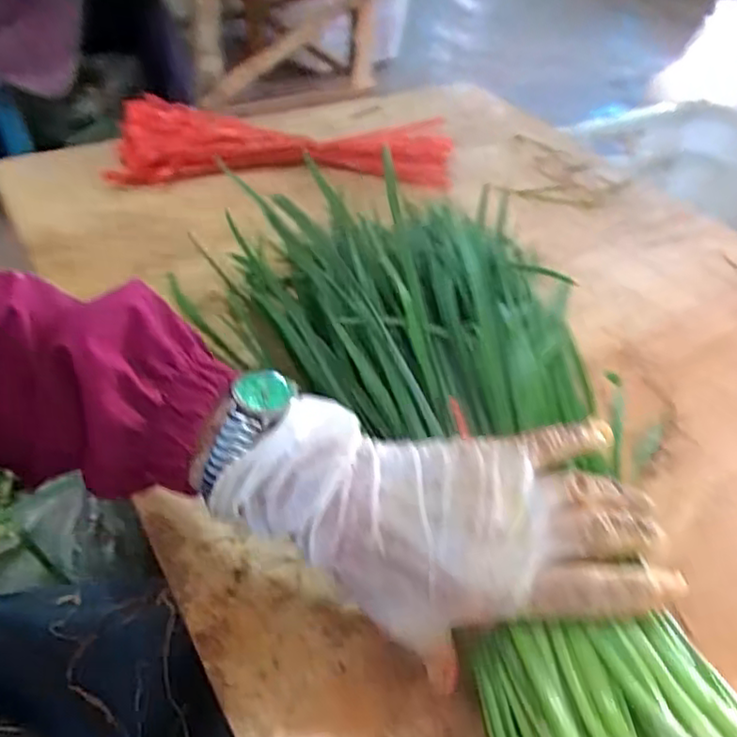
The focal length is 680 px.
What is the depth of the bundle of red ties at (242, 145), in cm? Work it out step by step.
Edges: (118, 140), (451, 145)
True span ≈ 36.0 cm
Span in the image = sqrt((451 - 118)^2 + (145 - 140)^2) = 333 px
Distance = focal length * true span / span in the image = 680 * 36.0 / 333 = 73.5 cm
